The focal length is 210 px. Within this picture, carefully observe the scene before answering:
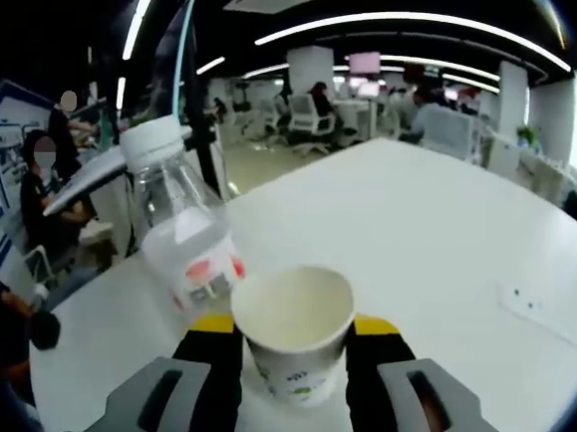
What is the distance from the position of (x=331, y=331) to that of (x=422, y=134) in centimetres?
206.4

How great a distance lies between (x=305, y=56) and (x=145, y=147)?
4793 mm

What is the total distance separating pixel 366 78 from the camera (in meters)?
2.586

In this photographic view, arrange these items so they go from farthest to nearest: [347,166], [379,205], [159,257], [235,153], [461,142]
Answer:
[235,153], [461,142], [347,166], [379,205], [159,257]

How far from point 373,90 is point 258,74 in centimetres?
280.0

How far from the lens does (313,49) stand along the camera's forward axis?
3385mm

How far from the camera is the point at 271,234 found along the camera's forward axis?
0.290 meters

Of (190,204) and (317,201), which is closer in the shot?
(190,204)

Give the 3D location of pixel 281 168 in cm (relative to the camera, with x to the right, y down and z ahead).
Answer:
(-8.6, -58.3, 256.5)

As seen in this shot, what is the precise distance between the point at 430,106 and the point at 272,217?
6.561ft

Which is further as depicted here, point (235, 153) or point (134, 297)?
point (235, 153)

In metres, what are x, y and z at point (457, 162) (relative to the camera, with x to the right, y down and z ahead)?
(0.560, -0.182, 0.520)

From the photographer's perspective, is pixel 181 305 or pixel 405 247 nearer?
pixel 181 305

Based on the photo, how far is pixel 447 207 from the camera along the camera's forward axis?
0.310 m

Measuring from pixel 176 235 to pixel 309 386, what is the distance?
0.103 meters

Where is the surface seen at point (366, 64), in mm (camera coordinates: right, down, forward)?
(1102, -2203, 2317)

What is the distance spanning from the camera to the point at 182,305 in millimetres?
103

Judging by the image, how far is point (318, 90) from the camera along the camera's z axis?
247.5 centimetres

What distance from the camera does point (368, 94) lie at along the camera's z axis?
8.571ft

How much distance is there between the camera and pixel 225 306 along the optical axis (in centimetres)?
11.5

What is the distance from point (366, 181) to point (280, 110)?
317.7 centimetres

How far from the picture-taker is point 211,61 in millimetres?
3619

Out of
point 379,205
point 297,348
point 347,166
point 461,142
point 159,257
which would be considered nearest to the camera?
point 297,348
